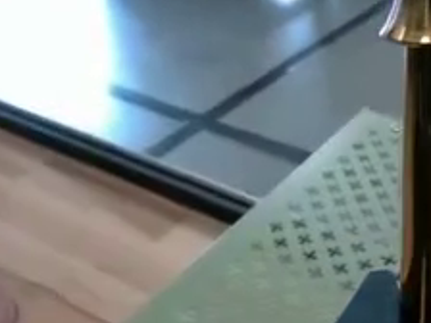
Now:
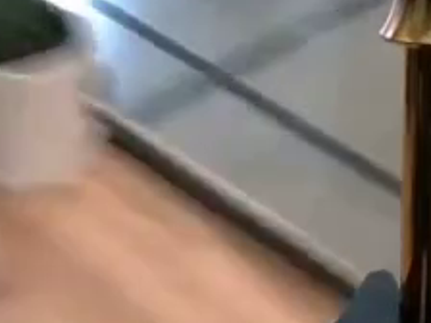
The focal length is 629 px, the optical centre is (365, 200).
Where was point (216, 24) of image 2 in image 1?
[199, 77]
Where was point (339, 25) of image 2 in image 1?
[320, 56]
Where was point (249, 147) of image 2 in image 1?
[236, 178]
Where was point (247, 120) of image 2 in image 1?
[233, 155]
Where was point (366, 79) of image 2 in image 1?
[350, 97]
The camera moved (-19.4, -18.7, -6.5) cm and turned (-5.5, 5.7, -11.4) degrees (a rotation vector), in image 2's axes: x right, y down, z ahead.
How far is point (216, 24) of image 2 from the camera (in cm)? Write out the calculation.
In image 1: (199, 77)
Lens distortion: small
With the camera's turn undone = (199, 77) rotated by (5.5, -5.7, 11.4) degrees = (161, -31)
Parallax in x = 161 - 216 = -55 px
Pixels from centre = 161 - 365 = -204 px
Depth = (focal length * move right - pixels from centre * move ahead) / parallax = (629 * (-19.4) - (-204) * (-6.5)) / (-55) = (-12202.6 - 1326) / (-55) = -13528.6 / (-55) = 246.0 cm
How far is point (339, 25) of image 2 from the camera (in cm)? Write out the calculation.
In image 1: (320, 56)
Lens distortion: small
With the camera's turn undone = (320, 56) rotated by (5.5, -5.7, 11.4) degrees = (291, -23)
Parallax in x = 291 - 339 = -48 px
Pixels from centre = 291 - 365 = -74 px
Depth = (focal length * move right - pixels from centre * move ahead) / parallax = (629 * (-19.4) - (-74) * (-6.5)) / (-48) = (-12202.6 - 481) / (-48) = -12683.6 / (-48) = 264.2 cm
